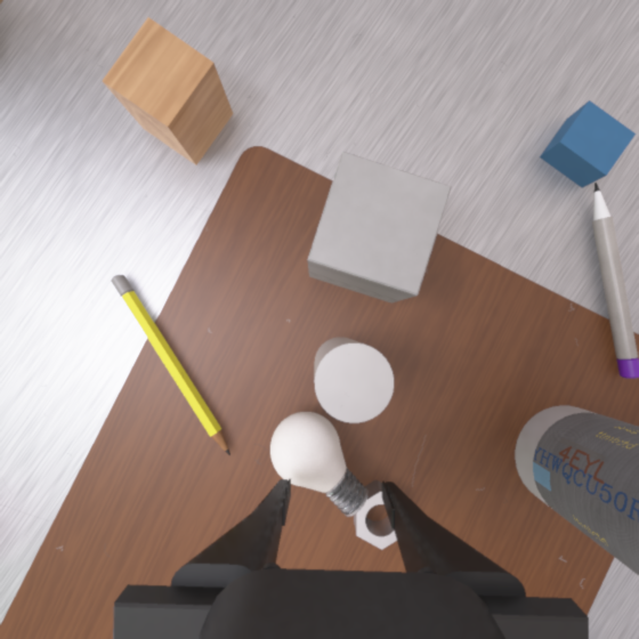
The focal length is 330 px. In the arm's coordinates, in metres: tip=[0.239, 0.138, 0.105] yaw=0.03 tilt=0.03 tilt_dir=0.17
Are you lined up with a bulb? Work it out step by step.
Bulb: at (316, 460)
Where the gripper would land: (334, 473)
Offset right in the picture ≈ -0.008 m
Offset up in the picture ≈ 0.008 m
Picture right, in the arm's axes = (cos(yaw), sin(yaw)) = (cos(0.03), sin(0.03)) = (1.000, 0.030)
Picture up, in the arm's axes = (-sin(yaw), cos(yaw)) = (-0.030, 1.000)
Move = offset right × picture right + offset up × picture up = -0.008 × (1.000, 0.030) + 0.008 × (-0.030, 1.000) = (-0.008, 0.008) m
Goal = tip + move = (0.239, 0.138) + (-0.008, 0.008) = (0.231, 0.146) m
Distance to move = √((-0.008)² + 0.008²) = 0.011 m
Lined up (within 0.02 m)? 0.011 < 0.02, so yes
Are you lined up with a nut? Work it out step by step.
Nut: at (371, 527)
Where the gripper would land: (334, 473)
Offset right in the picture ≈ 0.022 m
Offset up in the picture ≈ -0.038 m
Picture right, in the arm's axes = (cos(yaw), sin(yaw)) = (cos(0.03), sin(0.03)) = (1.000, 0.030)
Picture up, in the arm's axes = (-sin(yaw), cos(yaw)) = (-0.030, 1.000)
Move = offset right × picture right + offset up × picture up = 0.022 × (1.000, 0.030) + (-0.038) × (-0.030, 1.000) = (0.023, -0.037) m
Goal = tip + move = (0.239, 0.138) + (0.023, -0.037) = (0.262, 0.101) m
Distance to move = √(0.023² + (-0.037)²) = 0.044 m
Lined up (within 0.02 m)? 0.044 ≥ 0.02, so no
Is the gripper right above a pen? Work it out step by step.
Pen: at (614, 289)
Where the gripper would land: (334, 473)
Offset right in the picture ≈ 0.153 m
Offset up in the picture ≈ 0.091 m
Picture right, in the arm's axes = (cos(yaw), sin(yaw)) = (cos(0.03), sin(0.03)) = (1.000, 0.030)
Picture up, in the arm's axes = (-sin(yaw), cos(yaw)) = (-0.030, 1.000)
Move = offset right × picture right + offset up × picture up = 0.153 × (1.000, 0.030) + 0.091 × (-0.030, 1.000) = (0.150, 0.096) m
Goal = tip + move = (0.239, 0.138) + (0.150, 0.096) = (0.389, 0.234) m
Distance to move = √(0.150² + 0.096²) = 0.178 m
Lined up (within 0.02 m)? 0.178 ≥ 0.02, so no
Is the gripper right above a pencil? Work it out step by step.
Pencil: at (169, 360)
Where the gripper would land: (334, 473)
Offset right in the picture ≈ -0.088 m
Offset up in the picture ≈ 0.051 m
Picture right, in the arm's axes = (cos(yaw), sin(yaw)) = (cos(0.03), sin(0.03)) = (1.000, 0.030)
Picture up, in the arm's axes = (-sin(yaw), cos(yaw)) = (-0.030, 1.000)
Move = offset right × picture right + offset up × picture up = -0.088 × (1.000, 0.030) + 0.051 × (-0.030, 1.000) = (-0.090, 0.048) m
Goal = tip + move = (0.239, 0.138) + (-0.090, 0.048) = (0.149, 0.186) m
Distance to move = √((-0.090)² + 0.048²) = 0.102 m
Lined up (within 0.02 m)? 0.102 ≥ 0.02, so no
